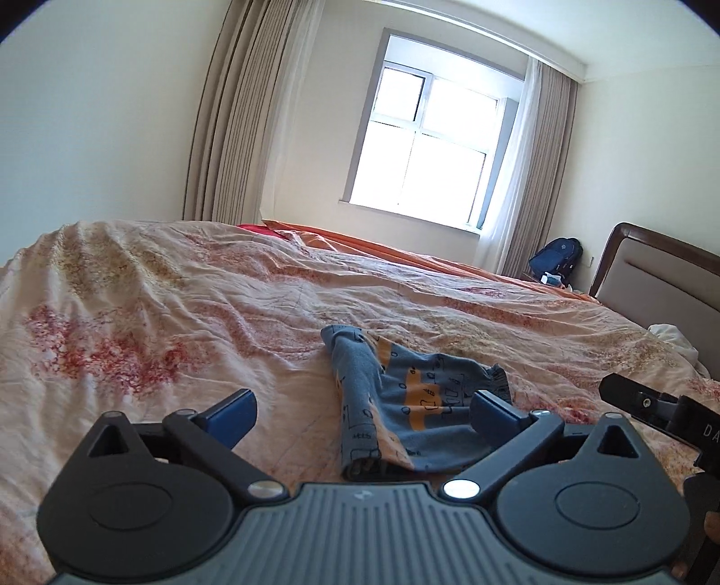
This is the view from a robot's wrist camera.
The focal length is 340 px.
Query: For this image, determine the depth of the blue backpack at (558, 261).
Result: Maybe 222cm.
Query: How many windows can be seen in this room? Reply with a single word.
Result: One
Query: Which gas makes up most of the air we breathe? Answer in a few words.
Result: Nitrogen
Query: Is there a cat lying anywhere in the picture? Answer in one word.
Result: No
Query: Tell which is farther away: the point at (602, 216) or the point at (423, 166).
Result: The point at (423, 166) is more distant.
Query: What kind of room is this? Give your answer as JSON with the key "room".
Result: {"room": "bedroom"}
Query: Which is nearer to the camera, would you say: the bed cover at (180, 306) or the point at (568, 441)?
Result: The point at (568, 441), by the look of it.
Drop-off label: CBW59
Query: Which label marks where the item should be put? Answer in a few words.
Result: CBW59
